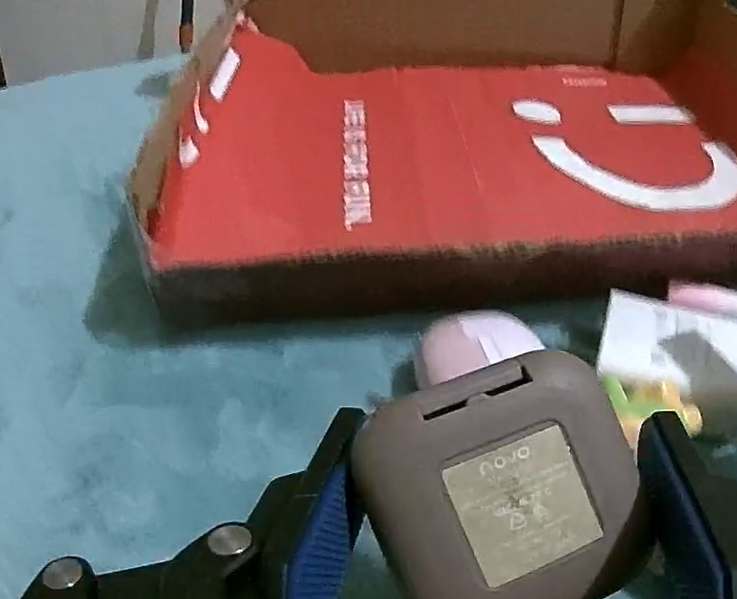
[request] Find the distance between the taupe case at column 506, row 511 and the camera. Roughly is fine. Spell it out.
[reply] Ninety millimetres.
[request] depth check: the spot at pixel column 710, row 444 vs the teal cloth at column 27, row 390, which is farther
[reply] The teal cloth at column 27, row 390.
[request] If you measured from the camera, how much farther would the spot at pixel column 240, row 491 be than the spot at pixel column 581, row 419? Roughly is fine. Spell it out.
[reply] Eighty-seven millimetres.
